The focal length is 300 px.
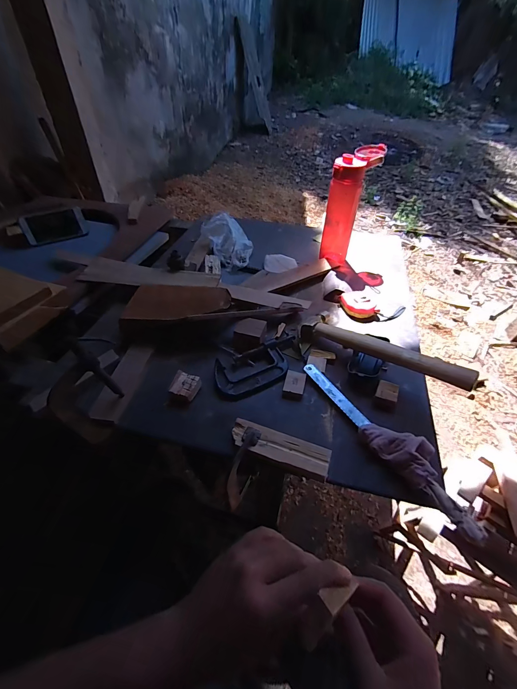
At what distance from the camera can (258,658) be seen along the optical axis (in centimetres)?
37.9

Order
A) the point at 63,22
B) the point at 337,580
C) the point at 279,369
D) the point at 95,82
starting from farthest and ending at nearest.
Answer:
1. the point at 95,82
2. the point at 63,22
3. the point at 279,369
4. the point at 337,580

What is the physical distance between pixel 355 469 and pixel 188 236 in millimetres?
753

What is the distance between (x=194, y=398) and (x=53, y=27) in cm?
126.4

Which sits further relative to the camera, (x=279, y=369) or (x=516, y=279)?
(x=516, y=279)

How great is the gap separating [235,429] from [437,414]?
1.264 metres

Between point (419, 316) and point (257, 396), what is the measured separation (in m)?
1.625

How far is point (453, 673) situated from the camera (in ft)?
2.611

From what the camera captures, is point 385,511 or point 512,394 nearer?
point 385,511

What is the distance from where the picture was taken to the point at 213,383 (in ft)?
1.608

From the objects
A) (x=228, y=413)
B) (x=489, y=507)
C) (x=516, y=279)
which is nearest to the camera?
(x=228, y=413)

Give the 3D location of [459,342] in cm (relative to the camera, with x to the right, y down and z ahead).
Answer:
(109.7, -1.1, 161.8)

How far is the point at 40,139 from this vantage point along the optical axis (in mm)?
1169

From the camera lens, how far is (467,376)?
423 millimetres

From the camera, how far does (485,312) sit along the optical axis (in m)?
1.832

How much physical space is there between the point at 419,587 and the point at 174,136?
291.3cm

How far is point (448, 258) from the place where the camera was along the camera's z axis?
228.3 cm

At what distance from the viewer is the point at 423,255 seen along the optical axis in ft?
7.505

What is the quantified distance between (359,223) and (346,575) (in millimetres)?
2733

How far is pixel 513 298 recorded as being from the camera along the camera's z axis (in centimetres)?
196.3

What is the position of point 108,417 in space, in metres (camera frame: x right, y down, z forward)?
(-0.229, 0.111, 0.453)

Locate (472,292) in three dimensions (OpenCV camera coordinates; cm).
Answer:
(146.0, -35.3, 202.4)

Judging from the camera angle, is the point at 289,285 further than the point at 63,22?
No
